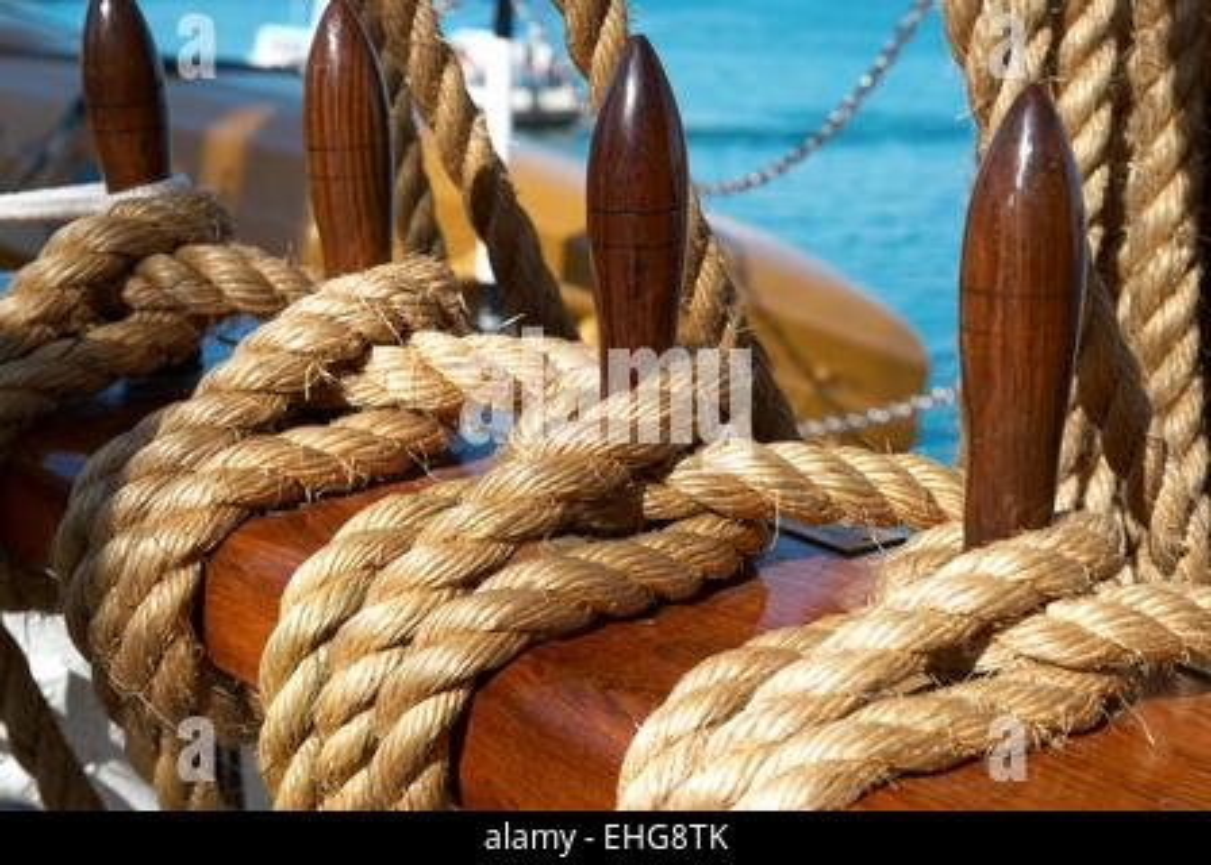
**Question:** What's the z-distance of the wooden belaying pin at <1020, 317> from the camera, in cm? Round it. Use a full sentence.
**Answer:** From where the picture was taken, the wooden belaying pin at <1020, 317> is about 98 cm away.

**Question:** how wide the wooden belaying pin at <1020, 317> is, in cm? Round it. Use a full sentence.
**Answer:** The true width of the wooden belaying pin at <1020, 317> is 4 cm.

